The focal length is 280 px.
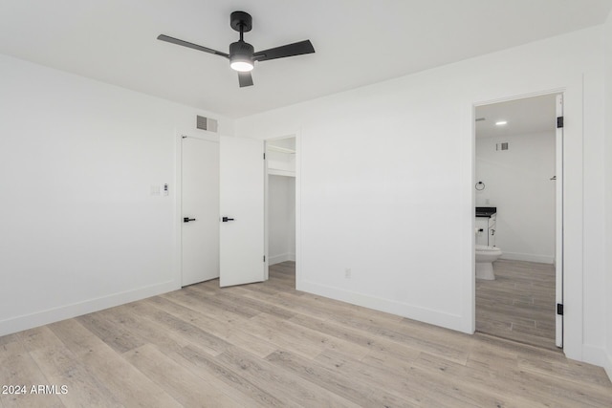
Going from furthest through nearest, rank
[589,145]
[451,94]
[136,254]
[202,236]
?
[202,236], [136,254], [451,94], [589,145]

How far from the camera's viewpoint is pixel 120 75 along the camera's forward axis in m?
3.07

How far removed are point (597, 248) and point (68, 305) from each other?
192 inches

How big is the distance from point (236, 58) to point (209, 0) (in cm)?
38

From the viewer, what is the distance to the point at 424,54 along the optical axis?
263cm

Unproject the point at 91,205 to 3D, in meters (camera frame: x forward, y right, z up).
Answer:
(3.19, -2.41, -0.02)

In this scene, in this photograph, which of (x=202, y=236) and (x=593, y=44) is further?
(x=202, y=236)

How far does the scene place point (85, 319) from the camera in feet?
9.80

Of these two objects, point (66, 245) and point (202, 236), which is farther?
point (202, 236)

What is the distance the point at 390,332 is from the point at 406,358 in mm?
434

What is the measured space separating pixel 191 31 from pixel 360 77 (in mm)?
1730

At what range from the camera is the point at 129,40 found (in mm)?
2406

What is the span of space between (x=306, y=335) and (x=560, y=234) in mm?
2306

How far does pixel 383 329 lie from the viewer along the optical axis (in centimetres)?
277

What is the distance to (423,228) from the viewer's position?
9.71ft

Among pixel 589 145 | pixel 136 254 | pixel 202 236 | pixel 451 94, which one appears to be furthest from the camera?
pixel 202 236

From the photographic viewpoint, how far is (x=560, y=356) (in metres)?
2.25

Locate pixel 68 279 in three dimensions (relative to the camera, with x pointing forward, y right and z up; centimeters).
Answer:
(303, -253, -81)

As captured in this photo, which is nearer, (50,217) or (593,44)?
(593,44)

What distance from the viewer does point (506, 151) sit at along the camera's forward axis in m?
5.88

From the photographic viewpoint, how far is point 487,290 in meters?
3.89

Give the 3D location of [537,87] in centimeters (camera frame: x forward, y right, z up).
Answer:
(238, 195, 98)

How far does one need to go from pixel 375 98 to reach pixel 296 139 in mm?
1206
